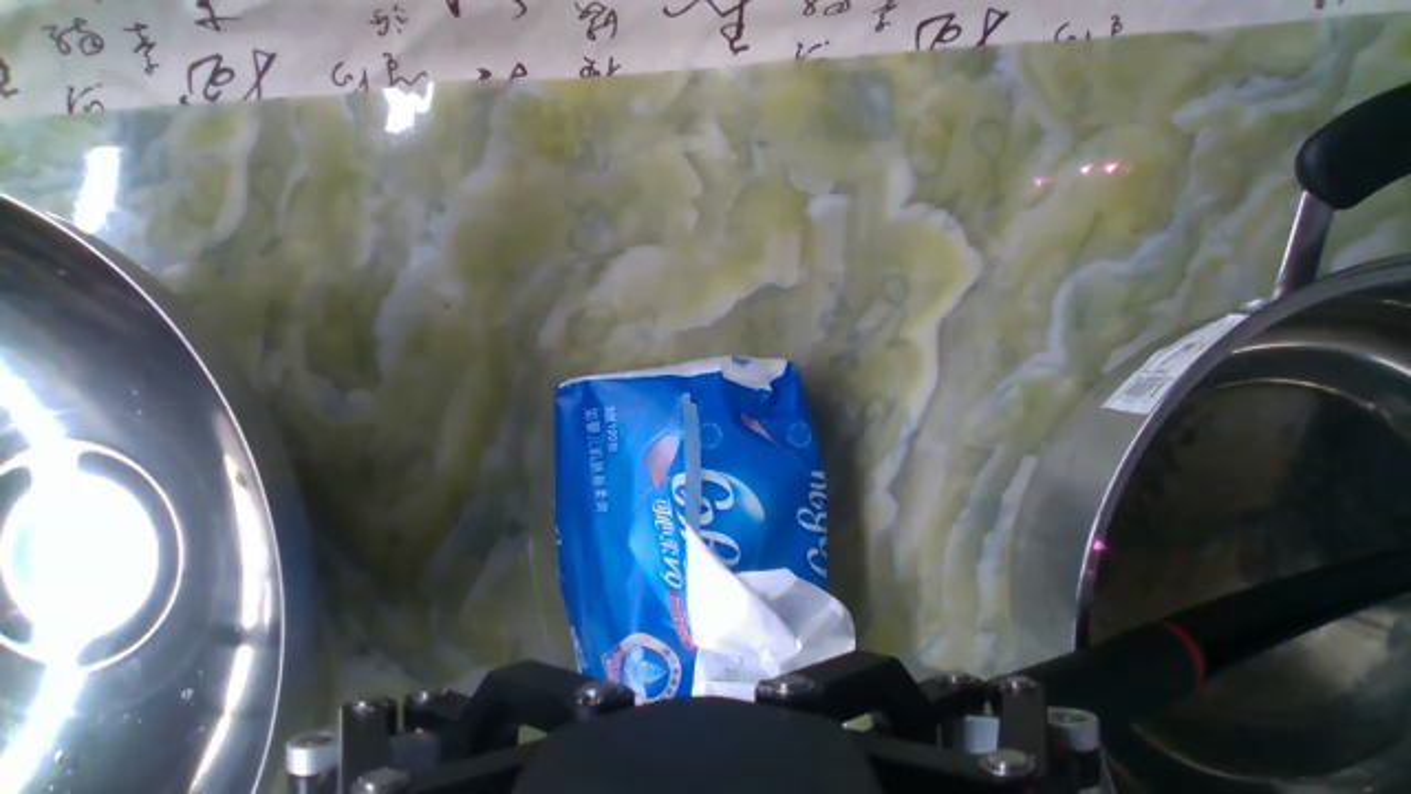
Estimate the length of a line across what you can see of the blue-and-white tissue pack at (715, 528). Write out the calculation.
Actual size ≈ 11.1 cm
Opposite edges: (558, 558), (828, 507)
Size in the image = sqrt((828 - 558)^2 + (558 - 507)^2) = 275 px
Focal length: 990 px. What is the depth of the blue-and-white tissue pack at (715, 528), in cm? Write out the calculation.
Distance = focal length * actual size / size in the image = 990 * 11.1 / 275 = 40.0 cm
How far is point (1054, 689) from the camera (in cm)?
27.7
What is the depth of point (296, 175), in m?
0.420
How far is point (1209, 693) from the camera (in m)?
0.409
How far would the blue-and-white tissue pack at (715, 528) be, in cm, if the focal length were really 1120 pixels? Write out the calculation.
Distance = focal length * actual size / size in the image = 1120 * 11.1 / 275 = 45.2 cm
